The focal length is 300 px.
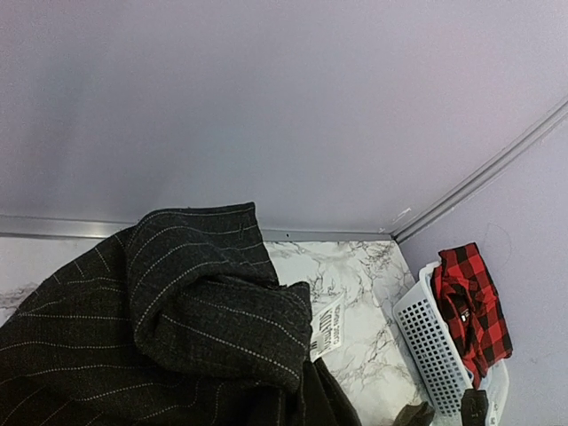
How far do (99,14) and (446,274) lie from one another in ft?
2.119

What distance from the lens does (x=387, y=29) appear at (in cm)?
22.5

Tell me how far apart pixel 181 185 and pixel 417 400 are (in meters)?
0.525

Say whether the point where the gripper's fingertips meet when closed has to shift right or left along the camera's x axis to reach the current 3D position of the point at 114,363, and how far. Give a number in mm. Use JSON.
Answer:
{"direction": "left", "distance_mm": 72}

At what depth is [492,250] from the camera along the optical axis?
23.33 inches

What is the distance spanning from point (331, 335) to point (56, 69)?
0.448m

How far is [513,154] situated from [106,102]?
748 mm

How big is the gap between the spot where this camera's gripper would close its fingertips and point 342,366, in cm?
35.5

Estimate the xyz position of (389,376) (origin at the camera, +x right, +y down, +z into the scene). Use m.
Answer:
(0.168, 0.266, 0.439)

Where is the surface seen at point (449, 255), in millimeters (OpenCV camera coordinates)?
(334, 76, 562)

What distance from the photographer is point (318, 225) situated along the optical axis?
0.542 metres

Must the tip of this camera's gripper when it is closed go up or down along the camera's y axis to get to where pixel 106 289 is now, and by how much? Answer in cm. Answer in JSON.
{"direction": "up", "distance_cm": 2.3}

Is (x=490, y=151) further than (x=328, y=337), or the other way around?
(x=490, y=151)

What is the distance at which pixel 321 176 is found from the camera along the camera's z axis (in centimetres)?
40.4

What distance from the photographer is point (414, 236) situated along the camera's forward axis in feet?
2.481

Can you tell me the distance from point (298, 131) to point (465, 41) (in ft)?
0.730

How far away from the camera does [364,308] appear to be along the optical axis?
1.651 ft

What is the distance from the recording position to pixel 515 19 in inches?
9.20

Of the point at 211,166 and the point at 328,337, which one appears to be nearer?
the point at 211,166

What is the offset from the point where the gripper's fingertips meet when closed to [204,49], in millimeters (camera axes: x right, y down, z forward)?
(-65, -180, 101)

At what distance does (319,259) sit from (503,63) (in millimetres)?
426

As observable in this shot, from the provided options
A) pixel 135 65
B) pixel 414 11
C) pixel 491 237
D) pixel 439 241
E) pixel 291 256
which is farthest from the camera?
pixel 439 241

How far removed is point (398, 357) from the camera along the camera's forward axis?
481 mm

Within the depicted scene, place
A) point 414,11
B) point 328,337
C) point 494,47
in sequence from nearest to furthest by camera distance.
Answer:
point 414,11 < point 494,47 < point 328,337

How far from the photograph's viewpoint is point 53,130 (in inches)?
7.48

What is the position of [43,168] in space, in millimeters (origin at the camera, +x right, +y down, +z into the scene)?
(-233, -48, 214)

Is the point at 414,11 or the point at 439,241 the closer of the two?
the point at 414,11
